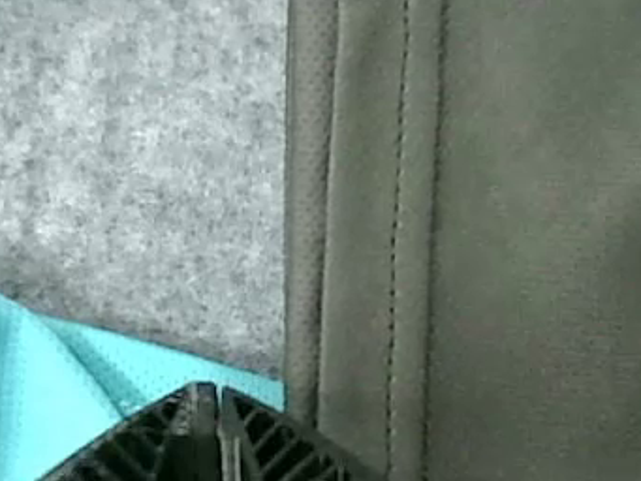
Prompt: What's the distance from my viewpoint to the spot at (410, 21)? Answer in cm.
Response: 13.3

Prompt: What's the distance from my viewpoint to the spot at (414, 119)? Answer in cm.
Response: 13.2

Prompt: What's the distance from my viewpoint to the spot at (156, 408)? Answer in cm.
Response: 11.4

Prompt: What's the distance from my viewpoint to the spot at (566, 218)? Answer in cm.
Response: 13.1

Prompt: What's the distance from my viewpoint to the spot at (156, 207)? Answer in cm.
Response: 13.6

